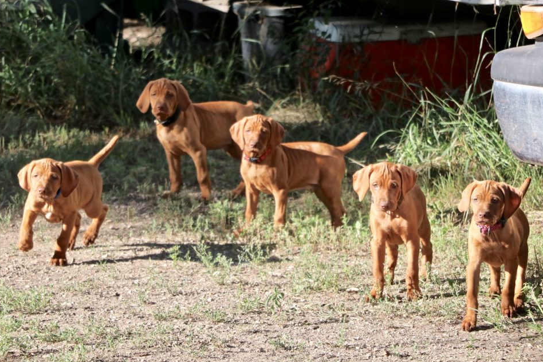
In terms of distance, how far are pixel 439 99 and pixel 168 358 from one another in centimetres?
691

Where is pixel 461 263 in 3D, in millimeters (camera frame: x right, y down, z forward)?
(1258, 543, 11252)

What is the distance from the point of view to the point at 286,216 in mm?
13976

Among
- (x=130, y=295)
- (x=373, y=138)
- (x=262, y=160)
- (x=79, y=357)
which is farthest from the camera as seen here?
(x=373, y=138)

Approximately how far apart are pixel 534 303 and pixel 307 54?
8837 millimetres

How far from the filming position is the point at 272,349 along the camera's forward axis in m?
8.80

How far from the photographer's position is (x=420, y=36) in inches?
702

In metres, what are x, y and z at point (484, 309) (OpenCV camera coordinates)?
(1.22, 0.73, 9.71)

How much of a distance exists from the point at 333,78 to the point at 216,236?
4.73m

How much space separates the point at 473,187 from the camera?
899 cm

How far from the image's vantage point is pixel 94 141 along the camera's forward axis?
17.6 m

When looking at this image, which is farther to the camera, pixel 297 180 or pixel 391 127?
pixel 391 127

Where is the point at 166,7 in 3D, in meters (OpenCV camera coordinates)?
(-1.36, -2.25, 22.03)

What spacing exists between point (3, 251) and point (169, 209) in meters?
2.12

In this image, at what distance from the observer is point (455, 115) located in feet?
50.1

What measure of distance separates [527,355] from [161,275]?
367cm

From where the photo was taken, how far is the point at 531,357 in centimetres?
836

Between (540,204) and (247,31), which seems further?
(247,31)

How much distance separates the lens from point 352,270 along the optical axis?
1138cm

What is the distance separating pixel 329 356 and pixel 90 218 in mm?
5502

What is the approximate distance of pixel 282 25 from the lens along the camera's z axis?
19.3 m

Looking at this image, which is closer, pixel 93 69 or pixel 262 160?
pixel 262 160

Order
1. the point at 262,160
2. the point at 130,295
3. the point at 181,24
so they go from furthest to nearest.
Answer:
the point at 181,24 > the point at 262,160 > the point at 130,295
